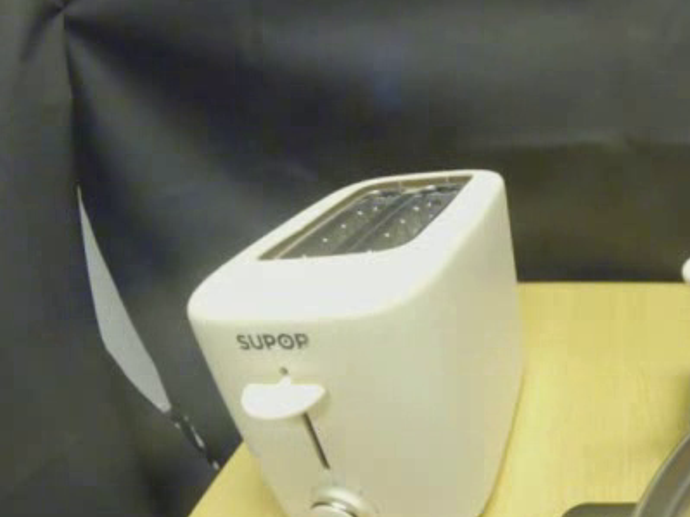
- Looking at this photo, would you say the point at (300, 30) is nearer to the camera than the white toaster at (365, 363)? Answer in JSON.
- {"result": false}
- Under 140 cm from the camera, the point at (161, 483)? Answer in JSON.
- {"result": true}
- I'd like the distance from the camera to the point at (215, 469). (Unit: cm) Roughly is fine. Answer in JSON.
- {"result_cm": 78}
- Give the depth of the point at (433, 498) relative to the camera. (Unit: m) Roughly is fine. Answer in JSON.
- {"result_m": 0.25}
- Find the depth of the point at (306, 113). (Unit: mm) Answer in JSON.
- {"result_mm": 594}
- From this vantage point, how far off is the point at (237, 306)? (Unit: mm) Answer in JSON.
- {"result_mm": 240}
